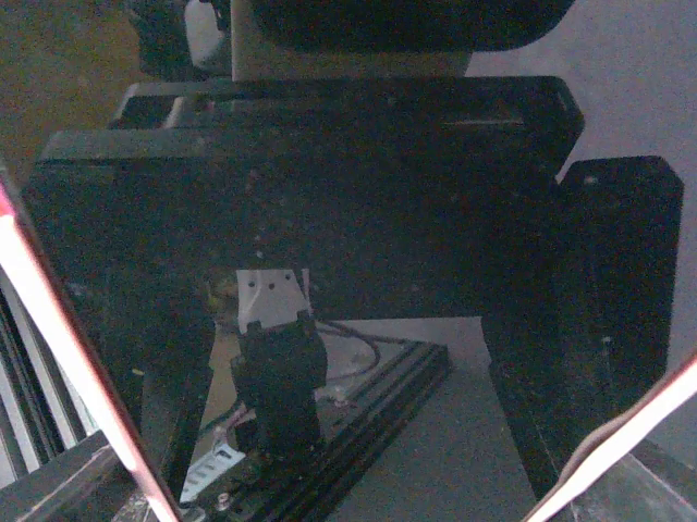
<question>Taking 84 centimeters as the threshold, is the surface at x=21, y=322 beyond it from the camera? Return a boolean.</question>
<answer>False</answer>
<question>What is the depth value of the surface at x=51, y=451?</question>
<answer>30.9 centimeters.</answer>
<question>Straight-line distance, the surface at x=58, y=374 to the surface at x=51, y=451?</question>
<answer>5.6 centimeters.</answer>
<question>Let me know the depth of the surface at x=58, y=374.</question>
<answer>33.0 centimeters.</answer>
